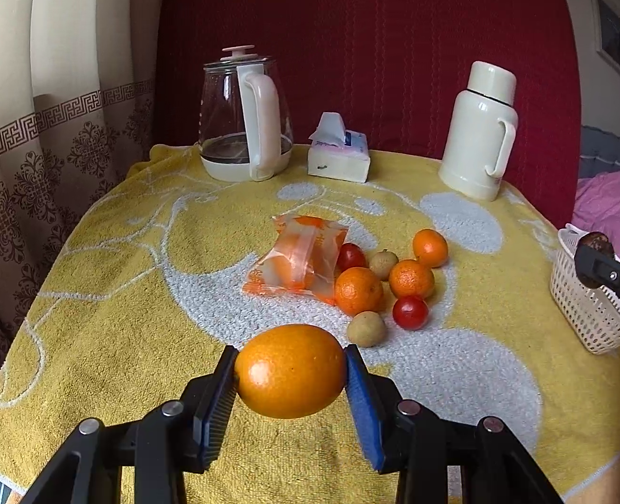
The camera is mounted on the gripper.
### What depth does the camera see the spot at pixel (524, 406) at?
1. 16.1 centimeters 2. 34.7 centimeters
1. 16.1 centimeters

### The spot at pixel (233, 502) vs the spot at pixel (236, 266): is the first one farther from the camera?
1. No 2. Yes
1. No

### Which one's further back, the spot at pixel (52, 296) or the spot at pixel (88, 187)?
1. the spot at pixel (52, 296) 2. the spot at pixel (88, 187)
2. the spot at pixel (88, 187)

